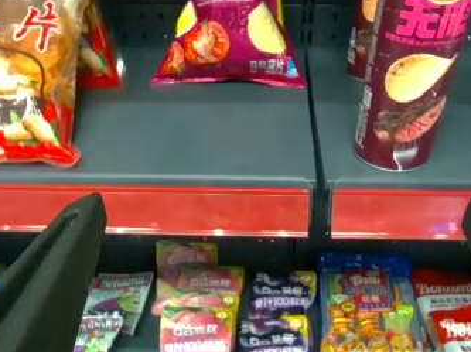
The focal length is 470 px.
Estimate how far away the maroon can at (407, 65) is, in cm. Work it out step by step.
Actual size ≈ 6.0 cm
Edge pixels: (370, 59), (452, 73)
Size in the image = √((452 - 370)² + (73 - 59)²) = 83 px
Distance from the camera = focal length × actual size / size in the image = 470 × 6.0 / 83 = 34.0 cm
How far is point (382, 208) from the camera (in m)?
0.375
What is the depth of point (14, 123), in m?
0.392
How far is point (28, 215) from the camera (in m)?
0.394
